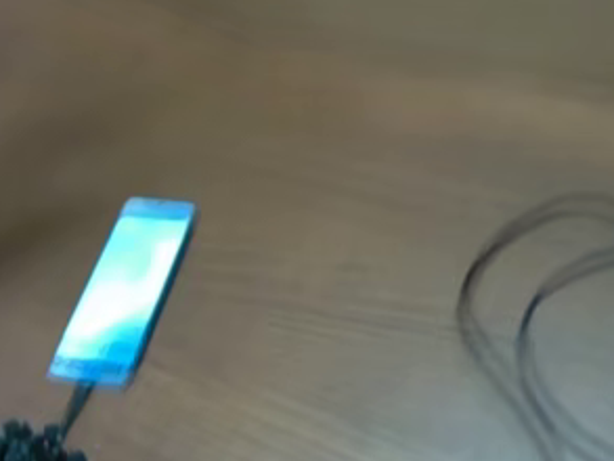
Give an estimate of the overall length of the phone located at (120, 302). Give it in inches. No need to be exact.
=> 7in
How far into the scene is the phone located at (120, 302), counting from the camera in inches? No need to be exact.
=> 23in
